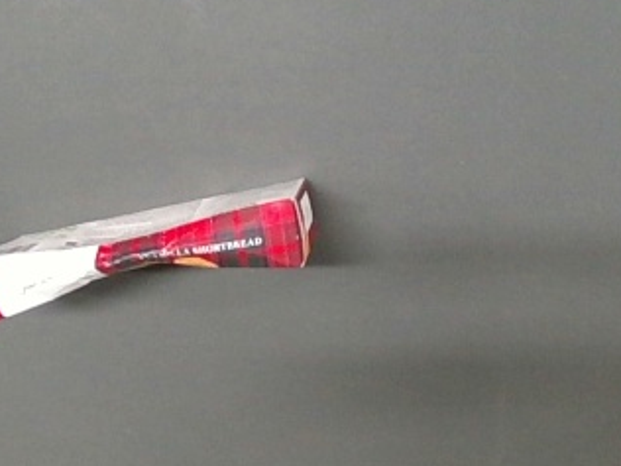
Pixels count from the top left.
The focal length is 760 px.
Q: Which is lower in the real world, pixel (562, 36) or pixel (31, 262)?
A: pixel (562, 36)
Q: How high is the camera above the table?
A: 53.0 centimetres
